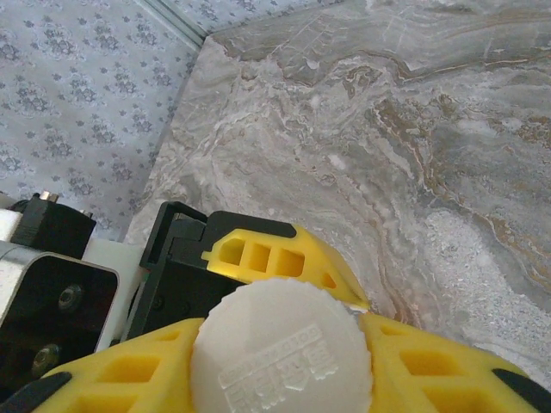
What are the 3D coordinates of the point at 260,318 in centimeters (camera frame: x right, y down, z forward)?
(-0.4, 2.6, 7.8)

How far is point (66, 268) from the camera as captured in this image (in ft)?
0.335

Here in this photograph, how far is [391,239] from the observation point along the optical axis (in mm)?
360

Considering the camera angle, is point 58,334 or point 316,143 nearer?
point 58,334

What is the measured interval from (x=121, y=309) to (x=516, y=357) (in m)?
0.299

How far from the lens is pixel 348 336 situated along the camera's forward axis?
0.248ft

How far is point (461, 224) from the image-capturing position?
1.059ft

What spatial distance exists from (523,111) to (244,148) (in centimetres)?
37.2

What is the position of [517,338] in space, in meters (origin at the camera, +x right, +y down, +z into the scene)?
(0.197, 0.108, 0.272)

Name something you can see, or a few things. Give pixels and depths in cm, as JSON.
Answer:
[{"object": "ribbed white cap", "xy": [282, 340], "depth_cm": 7.5}]

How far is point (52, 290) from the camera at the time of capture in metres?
0.099

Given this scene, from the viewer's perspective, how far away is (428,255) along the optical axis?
33.3 cm

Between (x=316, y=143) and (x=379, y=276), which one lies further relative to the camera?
(x=316, y=143)

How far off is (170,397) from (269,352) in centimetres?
2.2

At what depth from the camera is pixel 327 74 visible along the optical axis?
1.602ft

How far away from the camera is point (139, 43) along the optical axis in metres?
0.703

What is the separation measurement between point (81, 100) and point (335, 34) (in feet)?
1.613

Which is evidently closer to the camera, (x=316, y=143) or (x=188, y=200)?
(x=316, y=143)
